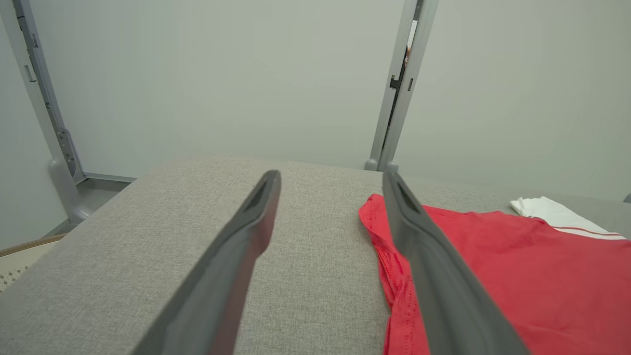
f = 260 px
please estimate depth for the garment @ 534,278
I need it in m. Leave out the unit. 0.267
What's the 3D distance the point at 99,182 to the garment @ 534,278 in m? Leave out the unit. 1.159
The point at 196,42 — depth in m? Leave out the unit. 0.651
